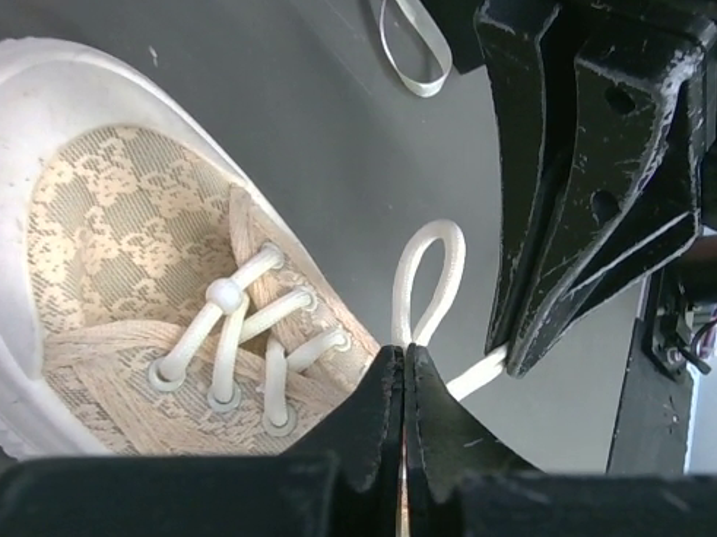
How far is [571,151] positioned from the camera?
0.15 m

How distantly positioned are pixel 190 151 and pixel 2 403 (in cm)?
8.1

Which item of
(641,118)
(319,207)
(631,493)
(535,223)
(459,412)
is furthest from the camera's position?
(319,207)

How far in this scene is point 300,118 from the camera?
254 mm

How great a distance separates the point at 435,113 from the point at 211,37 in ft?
0.43

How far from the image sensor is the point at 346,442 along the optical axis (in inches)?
3.33

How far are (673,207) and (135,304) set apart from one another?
160 millimetres

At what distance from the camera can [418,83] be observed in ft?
0.99

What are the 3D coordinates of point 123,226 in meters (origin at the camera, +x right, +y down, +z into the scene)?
(-0.064, -0.011, 0.160)

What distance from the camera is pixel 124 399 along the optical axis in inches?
5.71

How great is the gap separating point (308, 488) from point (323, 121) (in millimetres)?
242

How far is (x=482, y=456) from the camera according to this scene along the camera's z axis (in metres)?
0.08

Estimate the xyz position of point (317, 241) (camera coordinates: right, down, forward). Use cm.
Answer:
(-1.7, -1.2, 25.1)

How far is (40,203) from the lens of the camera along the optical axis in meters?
0.14

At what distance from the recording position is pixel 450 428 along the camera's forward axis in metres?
0.09

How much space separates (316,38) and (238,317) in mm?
162

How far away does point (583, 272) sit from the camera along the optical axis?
0.18 metres

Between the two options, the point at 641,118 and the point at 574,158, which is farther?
the point at 574,158

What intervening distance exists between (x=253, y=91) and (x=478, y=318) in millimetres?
168

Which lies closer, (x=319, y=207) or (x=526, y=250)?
(x=526, y=250)

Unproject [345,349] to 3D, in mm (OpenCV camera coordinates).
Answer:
(-4, 25, 175)

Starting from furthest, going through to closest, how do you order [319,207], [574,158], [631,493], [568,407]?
[568,407], [319,207], [574,158], [631,493]

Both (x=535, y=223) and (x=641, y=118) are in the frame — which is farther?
(x=535, y=223)
